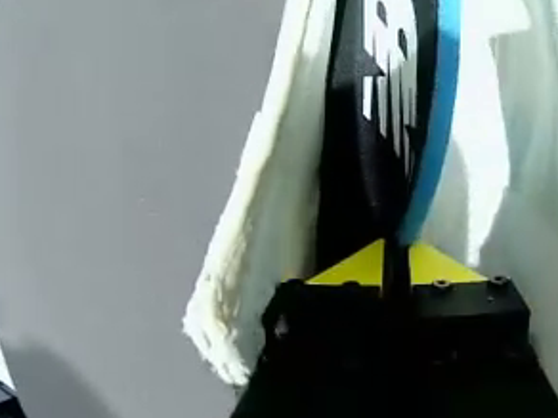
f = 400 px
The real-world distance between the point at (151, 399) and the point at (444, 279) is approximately 20 centimetres.
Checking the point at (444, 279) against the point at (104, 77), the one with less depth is the point at (444, 279).
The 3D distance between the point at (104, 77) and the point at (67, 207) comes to 8 centimetres.
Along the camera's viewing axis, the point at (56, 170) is 23 centimetres out.
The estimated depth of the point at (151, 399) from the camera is 22 centimetres.
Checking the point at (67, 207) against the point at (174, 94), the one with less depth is the point at (174, 94).
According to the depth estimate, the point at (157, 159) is 20 centimetres from the camera.
